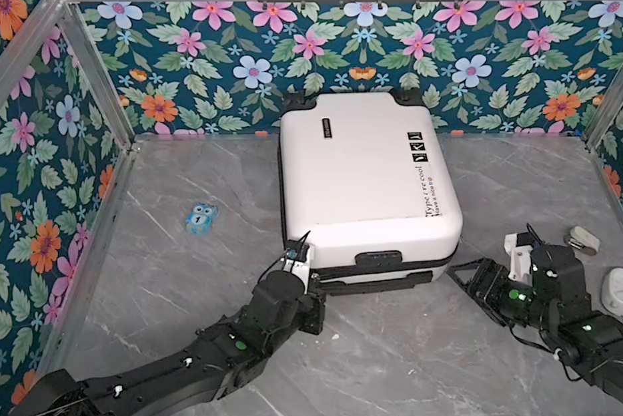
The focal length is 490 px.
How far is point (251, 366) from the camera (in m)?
0.630
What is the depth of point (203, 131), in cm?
125.1
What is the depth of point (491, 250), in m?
1.016
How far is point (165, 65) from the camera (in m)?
1.095
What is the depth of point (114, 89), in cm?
114.9
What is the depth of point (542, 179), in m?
1.147
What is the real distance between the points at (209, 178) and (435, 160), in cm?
53.3
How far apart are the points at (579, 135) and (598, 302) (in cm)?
47.5
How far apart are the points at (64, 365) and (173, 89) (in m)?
0.620
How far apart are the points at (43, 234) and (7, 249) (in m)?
0.108
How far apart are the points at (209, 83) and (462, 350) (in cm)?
78.7
